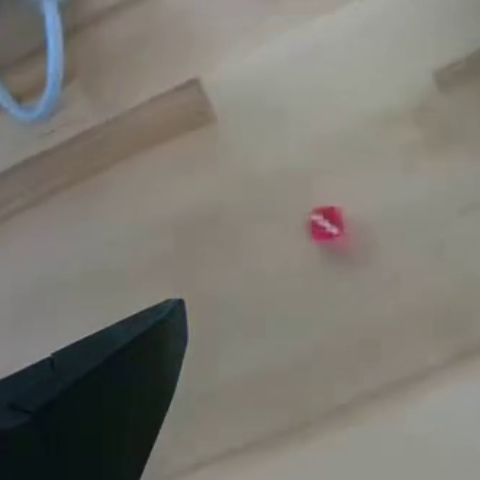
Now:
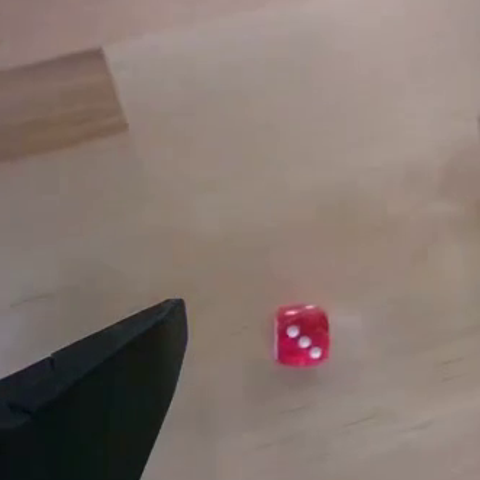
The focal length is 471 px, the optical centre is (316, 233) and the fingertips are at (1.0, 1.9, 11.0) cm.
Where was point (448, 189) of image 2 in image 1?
[420, 120]
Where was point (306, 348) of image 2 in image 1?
[330, 230]
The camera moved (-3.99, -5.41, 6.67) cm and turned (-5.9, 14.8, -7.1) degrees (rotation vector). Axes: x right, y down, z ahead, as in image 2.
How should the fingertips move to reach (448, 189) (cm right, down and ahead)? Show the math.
In image 1: (420, 120)
Lens distortion: small
Corrected for the turn = (420, 120) rotated by (5.9, -14.8, 7.1) degrees = (314, 77)
Shift in x = 314 − 448 = -134 px
Pixels from centre = 314 − 316 = -2 px
Depth = (focal length × move right − pixels from centre × move ahead) ÷ shift = (471 × (-3.99) − (-2) × 6.67) ÷ (-134) = (-1879.29 − (-13.34)) ÷ (-134) = -1865.95 ÷ (-134) = 13.9 cm
Right of the camera = (x − centre x) × depth ÷ focal length = (448 − 316) × 13.9 ÷ 471 = 3.9 cm
Down from the camera = (y − centre y) × depth ÷ focal length = (189 − 233) × 13.9 ÷ 471 = -1.3 cm
From the fingertips = (right, down, depth) − fingertips = (3.9, -1.3, 13.9) − (1.0, 1.9, 11.0) = (2.9, -3.2, 2.9) cm
Between the fingers? no
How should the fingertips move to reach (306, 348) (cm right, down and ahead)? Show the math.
In image 1: (330, 230)
Lens distortion: small
Corrected for the turn = (330, 230) rotated by (5.9, -14.8, 7.1) degrees = (210, 175)
Shift in y = 175 − 348 = -173 px
Pixels from centre = 175 − 233 = -58 px
Depth = (focal length × move down − pixels from centre × move ahead) ÷ shift = (471 × (-5.41) − (-58) × 6.67) ÷ (-173) = (-2548.11 − (-386.86)) ÷ (-173) = -2161.25 ÷ (-173) = 12.5 cm
Right of the camera = (x − centre x) × depth ÷ focal length = (306 − 316) × 12.5 ÷ 471 = -0.3 cm
Down from the camera = (y − centre y) × depth ÷ focal length = (348 − 233) × 12.5 ÷ 471 = 3.1 cm
From the fingertips = (right, down, depth) − fingertips = (-0.3, 3.1, 12.5) − (1.0, 1.9, 11.0) = (-1.3, 1.2, 1.5) cm
Between the fingers? maybe
